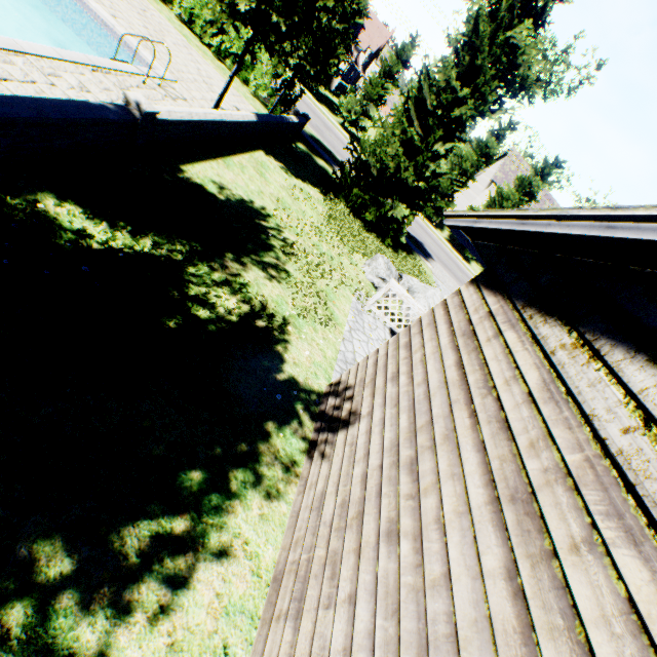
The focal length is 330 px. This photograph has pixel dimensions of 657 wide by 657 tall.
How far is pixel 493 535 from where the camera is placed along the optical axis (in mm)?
2186

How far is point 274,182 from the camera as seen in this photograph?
1100 centimetres

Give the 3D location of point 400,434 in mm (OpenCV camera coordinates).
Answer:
(799, 1172, 3625)

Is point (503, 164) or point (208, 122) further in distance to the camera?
point (503, 164)

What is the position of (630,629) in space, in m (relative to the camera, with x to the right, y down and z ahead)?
(1.35, 1.35, 1.47)

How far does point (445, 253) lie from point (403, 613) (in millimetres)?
29991

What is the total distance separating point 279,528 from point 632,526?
3554mm

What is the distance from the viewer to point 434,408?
3488mm

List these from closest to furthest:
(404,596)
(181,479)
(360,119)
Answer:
(404,596), (181,479), (360,119)

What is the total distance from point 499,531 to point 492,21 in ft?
51.1

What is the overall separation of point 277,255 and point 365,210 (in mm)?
8001

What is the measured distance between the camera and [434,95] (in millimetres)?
12539

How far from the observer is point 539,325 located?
123 inches

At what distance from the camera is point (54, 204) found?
4.61 m

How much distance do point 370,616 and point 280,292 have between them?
582 centimetres

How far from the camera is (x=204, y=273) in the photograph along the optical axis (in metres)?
5.88

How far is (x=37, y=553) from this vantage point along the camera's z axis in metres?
2.62

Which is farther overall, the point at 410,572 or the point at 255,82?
the point at 255,82

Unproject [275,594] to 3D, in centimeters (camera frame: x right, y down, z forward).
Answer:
(-56, 280, 345)

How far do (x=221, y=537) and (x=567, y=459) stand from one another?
3.40 metres

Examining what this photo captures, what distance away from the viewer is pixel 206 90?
38.5 ft

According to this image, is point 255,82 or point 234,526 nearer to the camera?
point 234,526

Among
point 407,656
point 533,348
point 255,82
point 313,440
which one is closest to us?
point 407,656
